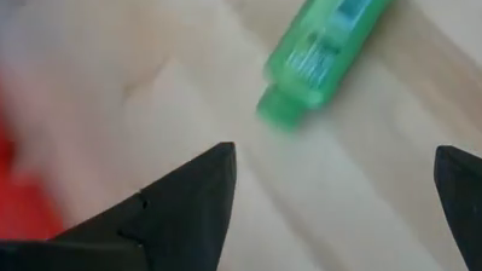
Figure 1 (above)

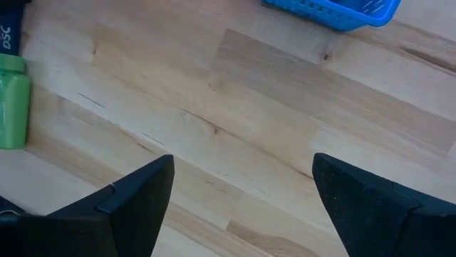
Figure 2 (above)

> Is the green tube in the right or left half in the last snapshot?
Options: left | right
left
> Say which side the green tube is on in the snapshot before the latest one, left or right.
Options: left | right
right
